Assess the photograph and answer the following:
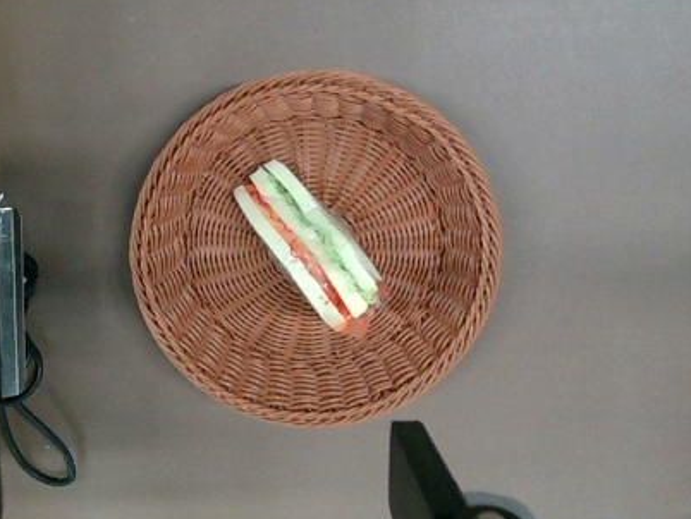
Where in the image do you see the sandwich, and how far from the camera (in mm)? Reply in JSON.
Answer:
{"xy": [310, 246], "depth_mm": 488}

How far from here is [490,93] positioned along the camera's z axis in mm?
562

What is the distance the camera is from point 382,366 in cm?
59.0

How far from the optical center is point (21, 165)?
1.783ft

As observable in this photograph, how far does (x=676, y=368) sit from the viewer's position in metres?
0.65

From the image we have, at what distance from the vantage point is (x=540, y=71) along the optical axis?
0.56m

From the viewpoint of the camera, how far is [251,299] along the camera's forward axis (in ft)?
1.91

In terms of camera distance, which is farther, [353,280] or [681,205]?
[681,205]

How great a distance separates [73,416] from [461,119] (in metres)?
0.44

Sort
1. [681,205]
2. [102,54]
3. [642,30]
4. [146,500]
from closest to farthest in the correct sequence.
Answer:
[102,54]
[642,30]
[681,205]
[146,500]

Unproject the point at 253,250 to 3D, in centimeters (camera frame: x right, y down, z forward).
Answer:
(-8.0, -0.8, 56.9)

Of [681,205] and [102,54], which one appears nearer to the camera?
[102,54]

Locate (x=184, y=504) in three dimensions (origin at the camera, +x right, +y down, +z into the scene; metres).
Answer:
(-0.156, 0.236, 0.650)

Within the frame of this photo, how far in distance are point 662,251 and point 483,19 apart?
0.26m

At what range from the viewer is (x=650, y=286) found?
2.049 feet

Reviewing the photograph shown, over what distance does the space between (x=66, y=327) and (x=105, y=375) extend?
0.189 feet

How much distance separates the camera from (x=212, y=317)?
22.87 inches

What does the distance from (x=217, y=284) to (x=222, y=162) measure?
0.11m
